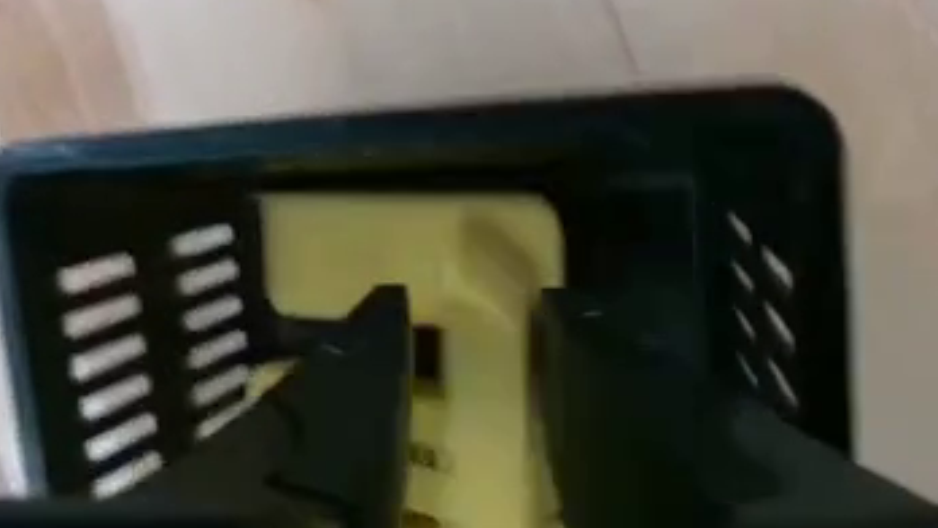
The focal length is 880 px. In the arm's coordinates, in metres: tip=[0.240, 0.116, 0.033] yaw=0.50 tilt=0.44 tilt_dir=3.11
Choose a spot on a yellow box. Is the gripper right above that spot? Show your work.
Yellow box: at (456, 391)
Where the gripper would land: (478, 321)
Gap right in the image ≈ -0.002 m
Gap up in the image ≈ -0.010 m
Image right, in the arm's axes = (cos(yaw), sin(yaw)) = (cos(0.50), sin(0.50)) = (0.878, 0.479)
Image up, in the arm's axes = (-sin(yaw), cos(yaw)) = (-0.479, 0.878)
Move = gap right × image right + gap up × image up = -0.002 × (0.878, 0.479) + (-0.010) × (-0.479, 0.878) = (0.003, -0.010) m
New position = tip + move = (0.240, 0.116) + (0.003, -0.010) = (0.243, 0.106) m
Length of the move = √(0.003² + (-0.010)²) = 0.010 m
Lined up (within 0.02 m)? 0.010 < 0.02, so yes
